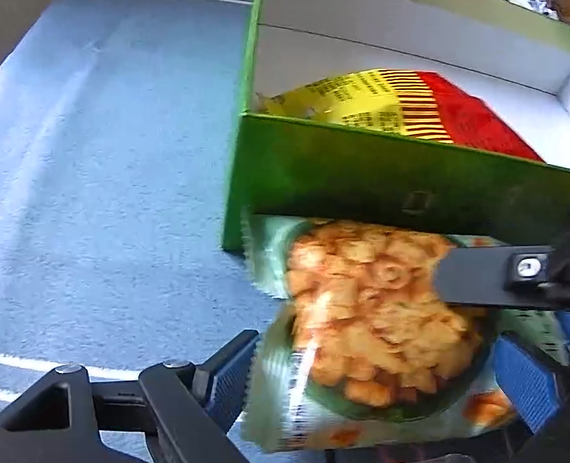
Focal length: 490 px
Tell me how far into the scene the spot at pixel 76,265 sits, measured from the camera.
7.2 inches
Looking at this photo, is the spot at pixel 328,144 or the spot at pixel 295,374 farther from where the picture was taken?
The spot at pixel 328,144
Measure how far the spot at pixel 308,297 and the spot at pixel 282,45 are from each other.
8.8 inches
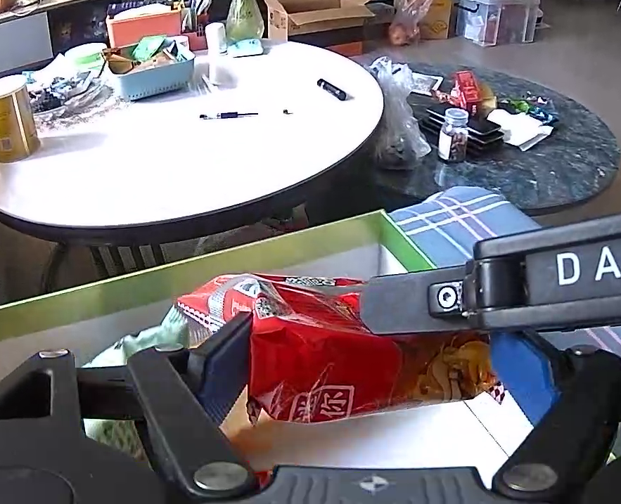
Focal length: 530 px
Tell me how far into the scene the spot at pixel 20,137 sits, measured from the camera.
28.7 inches
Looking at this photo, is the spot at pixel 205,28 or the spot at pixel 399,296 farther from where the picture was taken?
The spot at pixel 205,28
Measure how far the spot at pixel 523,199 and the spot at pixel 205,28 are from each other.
29.7 inches
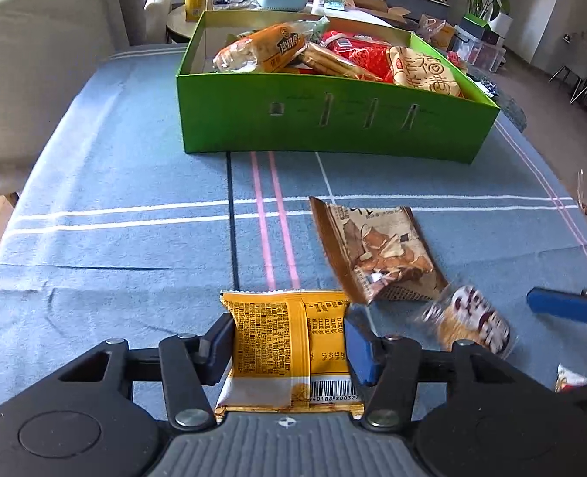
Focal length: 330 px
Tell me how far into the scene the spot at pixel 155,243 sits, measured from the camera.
7.5 inches
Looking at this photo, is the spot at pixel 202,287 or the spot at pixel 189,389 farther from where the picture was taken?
The spot at pixel 202,287
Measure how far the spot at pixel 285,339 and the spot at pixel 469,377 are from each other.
3.1 inches
